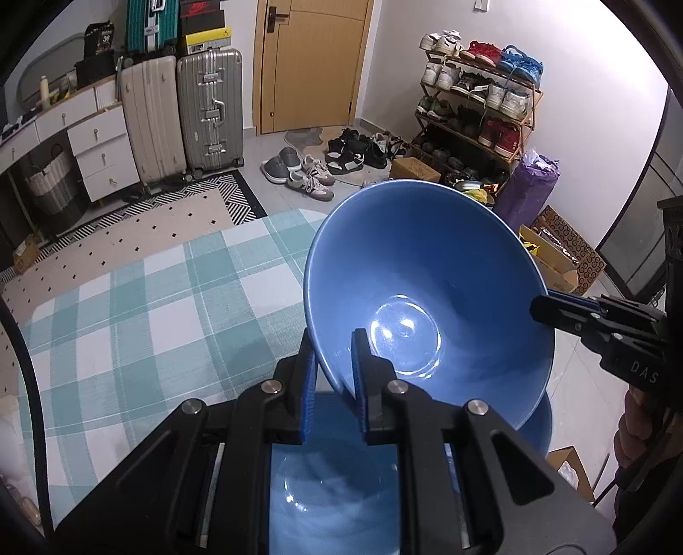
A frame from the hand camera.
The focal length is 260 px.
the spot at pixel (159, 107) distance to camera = 1.100 m
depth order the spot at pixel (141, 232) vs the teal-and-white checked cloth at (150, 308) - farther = the spot at pixel (141, 232)
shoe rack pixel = (474, 103)
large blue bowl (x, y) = (427, 273)
